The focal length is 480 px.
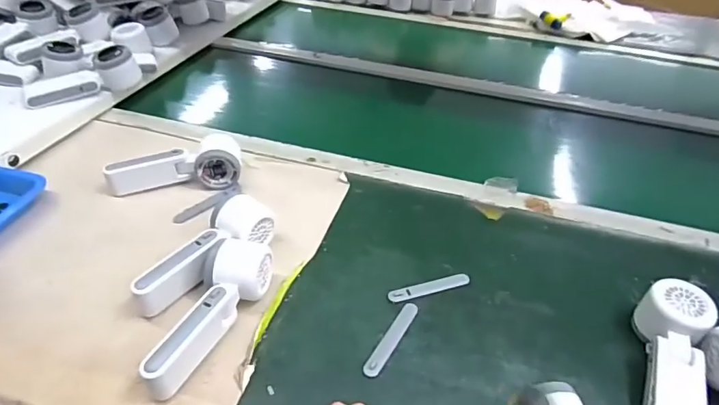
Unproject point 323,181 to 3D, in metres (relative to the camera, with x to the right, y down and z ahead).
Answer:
(-0.049, -0.029, 0.652)

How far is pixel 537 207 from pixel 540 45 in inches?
29.17

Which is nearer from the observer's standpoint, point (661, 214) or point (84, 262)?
point (84, 262)

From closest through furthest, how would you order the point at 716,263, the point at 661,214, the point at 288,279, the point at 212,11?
the point at 288,279
the point at 716,263
the point at 212,11
the point at 661,214

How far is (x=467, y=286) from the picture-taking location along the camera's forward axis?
52.5 cm

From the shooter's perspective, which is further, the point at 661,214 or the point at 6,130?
the point at 661,214

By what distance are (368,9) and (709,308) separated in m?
1.116

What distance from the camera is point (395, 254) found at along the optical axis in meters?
0.558

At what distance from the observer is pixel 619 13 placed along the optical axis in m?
1.250

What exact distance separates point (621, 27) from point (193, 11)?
1041mm

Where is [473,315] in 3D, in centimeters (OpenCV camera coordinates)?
(12.1, 11.9, 50.3)

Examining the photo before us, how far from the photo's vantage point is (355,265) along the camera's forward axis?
1.778ft

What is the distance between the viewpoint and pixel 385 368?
1.457ft

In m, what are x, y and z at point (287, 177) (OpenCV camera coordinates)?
(-0.099, -0.034, 0.655)

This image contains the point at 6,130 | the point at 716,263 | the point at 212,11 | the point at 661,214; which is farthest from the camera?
the point at 661,214

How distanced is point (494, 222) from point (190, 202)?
0.393 m

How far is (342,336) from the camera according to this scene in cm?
46.6

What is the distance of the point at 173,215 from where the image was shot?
23.47 inches

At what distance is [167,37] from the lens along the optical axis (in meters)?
0.902

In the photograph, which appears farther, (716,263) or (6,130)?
(6,130)

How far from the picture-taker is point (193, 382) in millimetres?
421

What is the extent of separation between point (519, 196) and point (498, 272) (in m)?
0.154

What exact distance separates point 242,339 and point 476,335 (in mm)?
232
